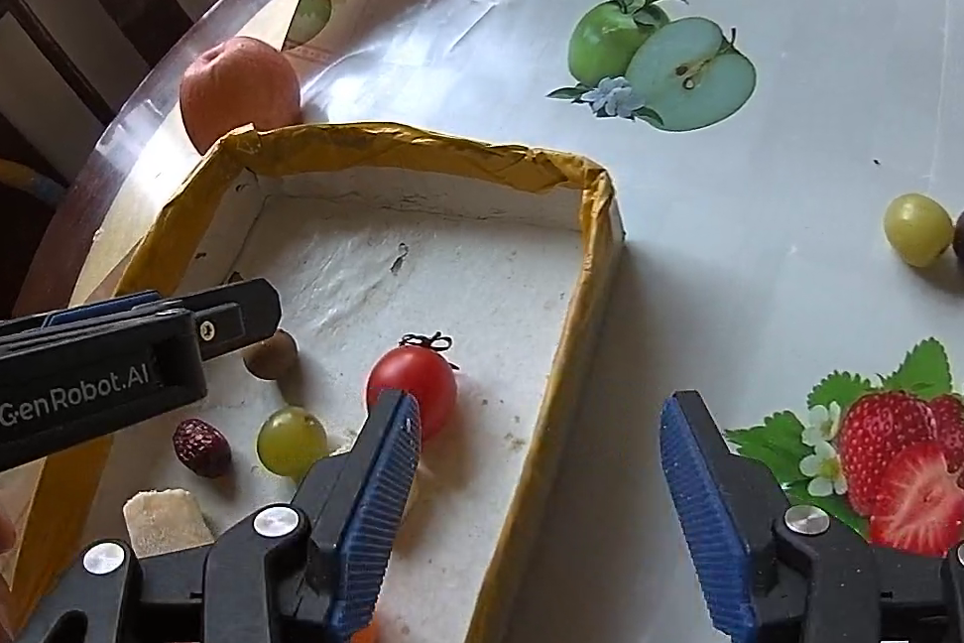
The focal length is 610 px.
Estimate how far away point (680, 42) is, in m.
0.262
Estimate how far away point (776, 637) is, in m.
0.062
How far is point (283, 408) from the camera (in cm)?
20.2
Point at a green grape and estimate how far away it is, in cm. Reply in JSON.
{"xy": [291, 439], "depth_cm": 19.4}
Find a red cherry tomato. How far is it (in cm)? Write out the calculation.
Position in the image: (412, 367)
Opposite edges: (382, 358), (455, 403)
Apparent size = sqrt((455 - 382)^2 + (403 - 358)^2) = 86 px
Real size: about 2.8 cm
Depth = focal length * real size / apparent size = 610 * 2.8 / 86 = 19.9 cm
